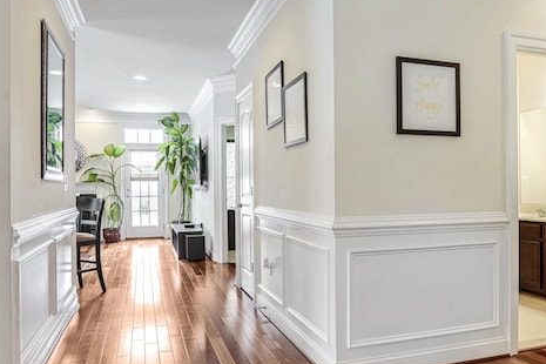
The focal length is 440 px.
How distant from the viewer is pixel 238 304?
408cm

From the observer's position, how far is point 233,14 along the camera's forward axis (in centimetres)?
392

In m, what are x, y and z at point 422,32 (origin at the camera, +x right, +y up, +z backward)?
(0.89, 0.89, -2.60)

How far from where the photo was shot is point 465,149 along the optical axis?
269cm

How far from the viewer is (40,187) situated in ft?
9.14

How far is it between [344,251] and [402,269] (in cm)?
40

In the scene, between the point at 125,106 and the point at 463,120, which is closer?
the point at 463,120

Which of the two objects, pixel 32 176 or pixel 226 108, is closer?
pixel 32 176

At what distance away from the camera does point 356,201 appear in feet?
8.06

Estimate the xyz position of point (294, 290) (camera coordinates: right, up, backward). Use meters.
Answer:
(0.15, -0.78, -3.13)

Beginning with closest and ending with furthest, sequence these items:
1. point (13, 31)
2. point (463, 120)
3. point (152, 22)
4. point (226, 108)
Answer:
point (13, 31) → point (463, 120) → point (152, 22) → point (226, 108)

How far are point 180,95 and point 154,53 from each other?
233 cm

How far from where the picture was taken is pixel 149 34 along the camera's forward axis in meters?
4.42

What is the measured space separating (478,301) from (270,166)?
1.84m

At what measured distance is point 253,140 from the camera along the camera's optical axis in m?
4.21

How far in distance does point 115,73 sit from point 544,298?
563cm

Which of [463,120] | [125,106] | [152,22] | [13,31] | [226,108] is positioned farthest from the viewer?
[125,106]

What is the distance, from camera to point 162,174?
9.19 m

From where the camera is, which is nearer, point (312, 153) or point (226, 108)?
point (312, 153)

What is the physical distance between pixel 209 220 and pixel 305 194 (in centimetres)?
419

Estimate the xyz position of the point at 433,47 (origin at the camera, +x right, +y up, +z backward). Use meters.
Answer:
(0.97, 0.81, -2.63)

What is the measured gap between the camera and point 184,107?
8.45 meters

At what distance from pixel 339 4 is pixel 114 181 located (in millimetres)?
7390
